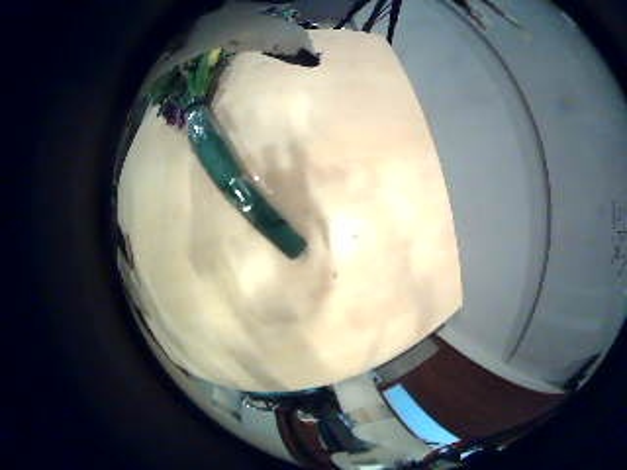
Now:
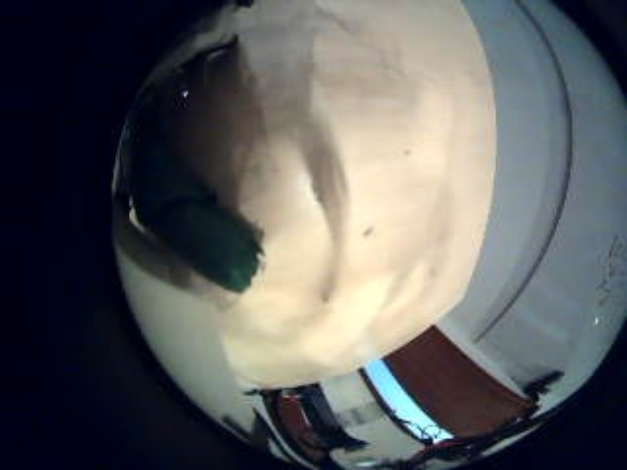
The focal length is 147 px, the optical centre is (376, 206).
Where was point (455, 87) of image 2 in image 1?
[395, 161]
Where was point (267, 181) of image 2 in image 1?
[313, 221]
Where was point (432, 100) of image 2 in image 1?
[379, 176]
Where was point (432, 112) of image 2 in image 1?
[380, 182]
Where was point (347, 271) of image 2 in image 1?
[347, 262]
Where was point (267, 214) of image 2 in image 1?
[313, 234]
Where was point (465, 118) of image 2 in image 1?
[405, 177]
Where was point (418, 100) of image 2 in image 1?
[371, 179]
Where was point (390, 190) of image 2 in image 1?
[363, 222]
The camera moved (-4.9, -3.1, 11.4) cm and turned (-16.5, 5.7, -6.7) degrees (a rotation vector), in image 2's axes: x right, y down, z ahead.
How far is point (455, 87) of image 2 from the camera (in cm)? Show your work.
Same point in image 1: (395, 161)
Lens distortion: too large to triangulate
Estimated depth ≈ 9.7 cm
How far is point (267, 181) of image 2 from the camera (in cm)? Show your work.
Same point in image 1: (313, 221)
Lens distortion: too large to triangulate
Estimated depth ≈ 6.0 cm
